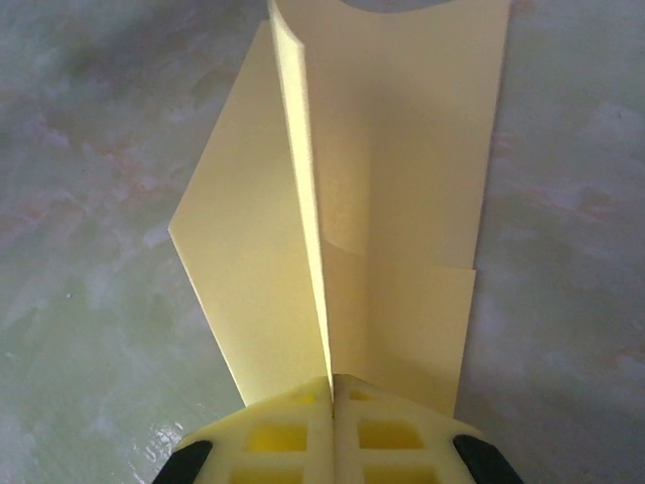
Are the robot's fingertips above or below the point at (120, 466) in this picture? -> above
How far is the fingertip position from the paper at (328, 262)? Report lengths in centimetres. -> 3.8
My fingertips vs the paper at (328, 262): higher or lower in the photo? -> lower
